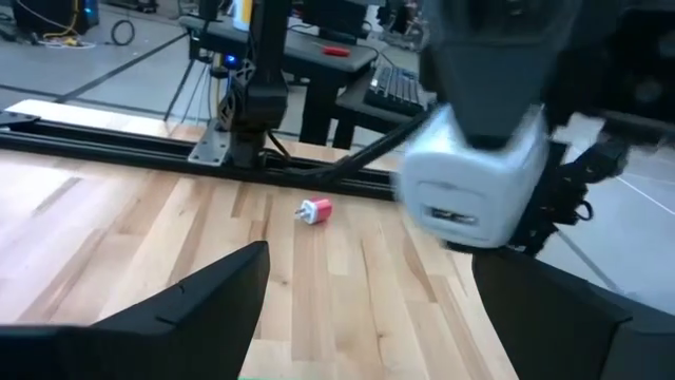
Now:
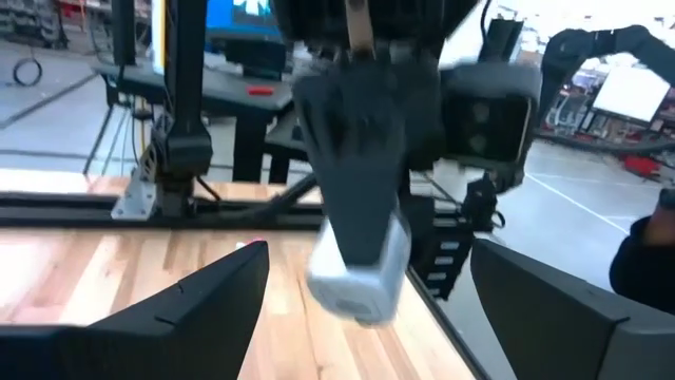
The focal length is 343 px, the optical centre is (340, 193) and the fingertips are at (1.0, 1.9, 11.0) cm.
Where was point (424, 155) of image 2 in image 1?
[569, 95]
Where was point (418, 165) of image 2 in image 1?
[555, 110]
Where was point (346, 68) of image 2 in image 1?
out of view
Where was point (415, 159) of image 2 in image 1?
[557, 96]
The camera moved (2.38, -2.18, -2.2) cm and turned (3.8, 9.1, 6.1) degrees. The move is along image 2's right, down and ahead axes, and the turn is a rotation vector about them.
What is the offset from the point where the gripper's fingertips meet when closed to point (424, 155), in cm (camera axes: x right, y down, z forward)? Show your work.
In image 1: (569, 95)
Lens distortion: small
Corrected for the turn = (569, 95) rotated by (-3.8, -9.1, -6.1) degrees = (485, 108)
Parallax in x = 485 − 424 = 61 px
Pixels from centre = 485 − 340 = 145 px
Depth = (focal length × move right − pixels from centre × move ahead) ÷ parallax = (343 × 2.38 − 145 × (-2.2)) ÷ 61 = (816.34 − (-319)) ÷ 61 = 1135.34 ÷ 61 = 18.6 cm
Right of the camera = (x − centre x) × depth ÷ focal length = (424 − 340) × 18.6 ÷ 343 = 4.6 cm
Down from the camera = (y − centre y) × depth ÷ focal length = (155 − 193) × 18.6 ÷ 343 = -2.1 cm
Offset = (right, down, depth) − fingertips = (4.6, -2.1, 18.6) − (1.0, 1.9, 11.0) = (3.6, -4.0, 7.6) cm
Would the fingertips close on that exact spot? no
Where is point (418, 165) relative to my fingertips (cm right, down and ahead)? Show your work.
In image 1: (555, 110)
Lens distortion: small
Corrected for the turn = (555, 110) rotated by (-3.8, -9.1, -6.1) degrees = (475, 122)
Parallax in x = 475 − 418 = 57 px
Pixels from centre = 475 − 340 = 135 px
Depth = (focal length × move right − pixels from centre × move ahead) ÷ parallax = (343 × 2.38 − 135 × (-2.2)) ÷ 57 = (816.34 − (-297)) ÷ 57 = 1113.34 ÷ 57 = 19.5 cm
Right of the camera = (x − centre x) × depth ÷ focal length = (418 − 340) × 19.5 ÷ 343 = 4.4 cm
Down from the camera = (y − centre y) × depth ÷ focal length = (165 − 193) × 19.5 ÷ 343 = -1.6 cm
Offset = (right, down, depth) − fingertips = (4.4, -1.6, 19.5) − (1.0, 1.9, 11.0) = (3.4, -3.5, 8.5) cm
Would the fingertips close on that exact spot? no
